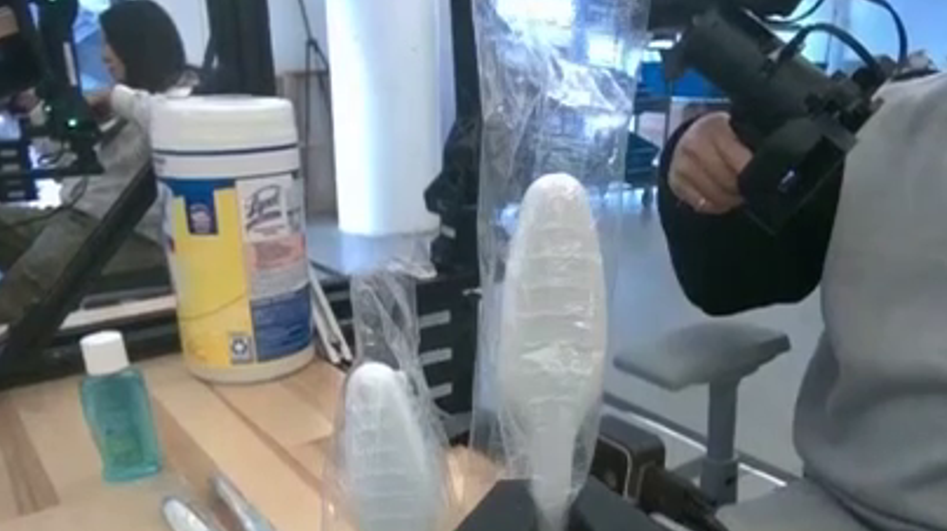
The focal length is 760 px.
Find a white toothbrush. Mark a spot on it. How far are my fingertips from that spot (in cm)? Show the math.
Where the fingertips would meet: pixel (552, 509), depth ≈ 11.0 cm
White toothbrush: pixel (553, 311), depth ≈ 10.2 cm
Forward = object depth - fingertip depth = 10.2 - 11.0 = -0.8 cm
Right of the fingertips ≈ -0.1 cm
Down from the fingertips ≈ -2.8 cm
Total distance = sqrt(forward^2 + right^2 + down^2) = sqrt((-0.8)^2 + (-0.1)^2 + (-2.8)^2) = 2.9 cm
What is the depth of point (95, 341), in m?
0.439
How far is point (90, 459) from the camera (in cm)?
49.3
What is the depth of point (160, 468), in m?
0.482
